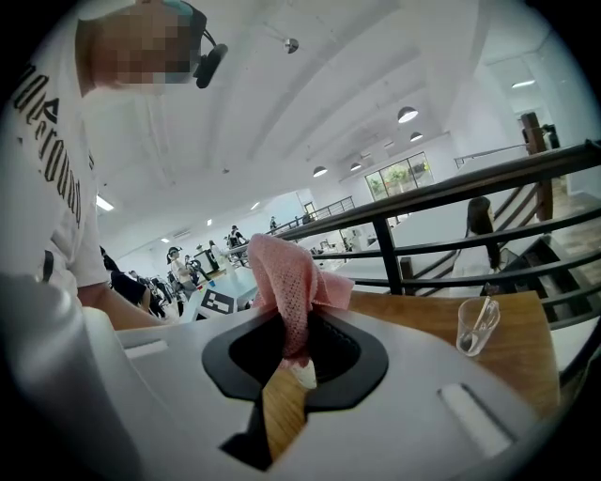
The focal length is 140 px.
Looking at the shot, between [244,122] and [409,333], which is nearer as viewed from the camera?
[409,333]

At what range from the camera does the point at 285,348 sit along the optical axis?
90 mm

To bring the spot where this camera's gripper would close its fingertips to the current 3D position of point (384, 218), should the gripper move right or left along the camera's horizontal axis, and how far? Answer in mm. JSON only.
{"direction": "right", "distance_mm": 362}

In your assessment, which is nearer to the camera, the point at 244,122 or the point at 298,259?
the point at 298,259

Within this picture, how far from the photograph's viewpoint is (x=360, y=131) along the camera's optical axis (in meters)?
4.47

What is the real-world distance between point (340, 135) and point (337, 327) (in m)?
6.20

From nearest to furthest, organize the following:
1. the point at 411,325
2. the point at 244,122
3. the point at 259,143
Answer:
the point at 411,325
the point at 244,122
the point at 259,143

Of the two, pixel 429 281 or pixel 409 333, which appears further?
pixel 429 281

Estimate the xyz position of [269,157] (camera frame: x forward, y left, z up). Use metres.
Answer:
(4.597, 1.137, 2.833)

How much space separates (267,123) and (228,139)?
107.6 cm

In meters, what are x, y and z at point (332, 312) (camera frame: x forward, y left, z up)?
(0.087, -0.021, -0.051)

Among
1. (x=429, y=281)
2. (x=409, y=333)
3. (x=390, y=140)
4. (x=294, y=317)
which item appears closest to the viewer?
(x=409, y=333)

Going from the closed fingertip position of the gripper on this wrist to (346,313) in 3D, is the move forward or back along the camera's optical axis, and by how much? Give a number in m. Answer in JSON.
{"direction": "back", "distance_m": 0.022}

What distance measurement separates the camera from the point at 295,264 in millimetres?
99

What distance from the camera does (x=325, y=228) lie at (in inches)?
32.45

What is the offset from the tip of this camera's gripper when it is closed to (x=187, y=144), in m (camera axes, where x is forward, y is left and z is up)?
(2.197, 2.512, 2.112)

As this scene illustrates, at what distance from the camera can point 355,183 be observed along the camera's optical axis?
6.75 meters

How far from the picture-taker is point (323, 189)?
6.39 m

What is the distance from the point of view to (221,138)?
2.79 metres

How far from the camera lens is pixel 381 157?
5328 mm

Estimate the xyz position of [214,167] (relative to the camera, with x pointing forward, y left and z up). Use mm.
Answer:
(3662, 2617, 2101)

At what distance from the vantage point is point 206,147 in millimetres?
2749

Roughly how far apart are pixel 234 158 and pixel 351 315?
4.92 metres

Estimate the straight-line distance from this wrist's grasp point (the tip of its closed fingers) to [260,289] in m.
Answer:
0.03

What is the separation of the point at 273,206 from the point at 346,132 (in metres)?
4.07

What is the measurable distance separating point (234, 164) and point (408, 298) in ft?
16.58

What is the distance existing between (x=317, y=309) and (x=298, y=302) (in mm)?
15
